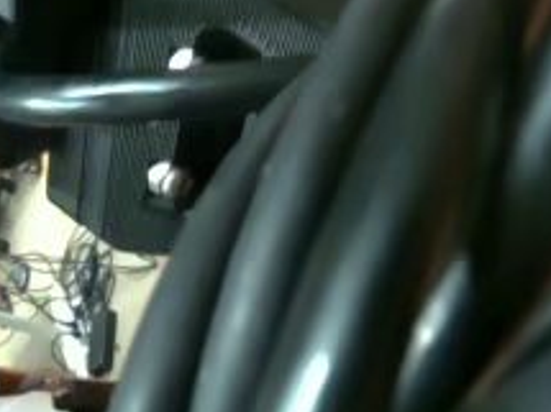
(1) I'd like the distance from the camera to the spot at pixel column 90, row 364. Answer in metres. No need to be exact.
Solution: 2.68 metres
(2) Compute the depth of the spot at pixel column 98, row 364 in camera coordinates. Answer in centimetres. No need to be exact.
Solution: 265 centimetres
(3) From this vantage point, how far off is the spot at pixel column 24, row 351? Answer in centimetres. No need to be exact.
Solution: 298 centimetres
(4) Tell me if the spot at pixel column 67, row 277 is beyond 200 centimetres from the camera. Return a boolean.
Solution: true
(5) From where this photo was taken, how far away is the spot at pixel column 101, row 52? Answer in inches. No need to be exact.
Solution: 5 inches
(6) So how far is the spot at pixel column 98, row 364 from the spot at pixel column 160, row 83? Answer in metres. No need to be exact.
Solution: 2.66 metres
